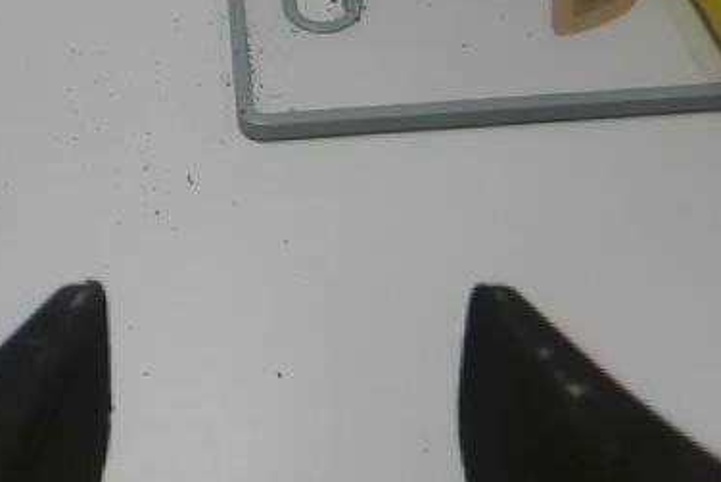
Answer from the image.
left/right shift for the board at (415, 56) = right by 0.067 m
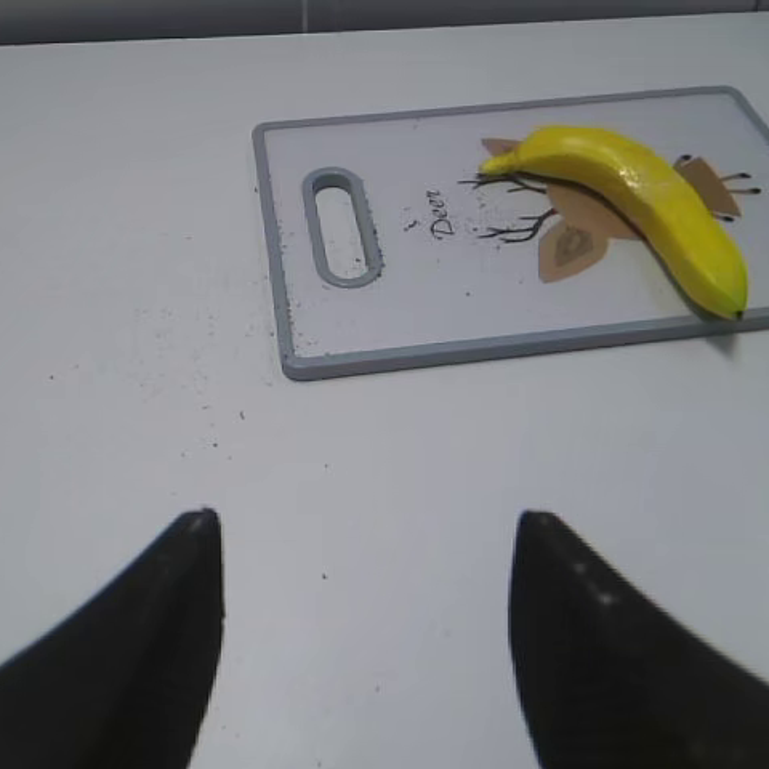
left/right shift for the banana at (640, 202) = right by 0.168 m
